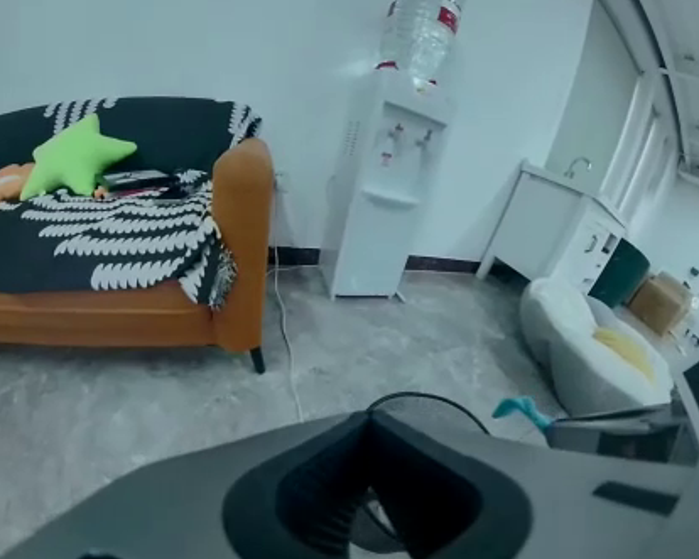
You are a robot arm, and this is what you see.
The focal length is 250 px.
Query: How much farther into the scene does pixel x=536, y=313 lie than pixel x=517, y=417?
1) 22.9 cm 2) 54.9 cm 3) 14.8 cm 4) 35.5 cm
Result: 1
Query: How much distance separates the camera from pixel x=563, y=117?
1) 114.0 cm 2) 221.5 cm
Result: 1
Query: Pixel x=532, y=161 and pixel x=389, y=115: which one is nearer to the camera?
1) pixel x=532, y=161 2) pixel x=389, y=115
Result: 2
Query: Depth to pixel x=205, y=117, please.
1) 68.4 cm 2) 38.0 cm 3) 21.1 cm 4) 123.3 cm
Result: 1
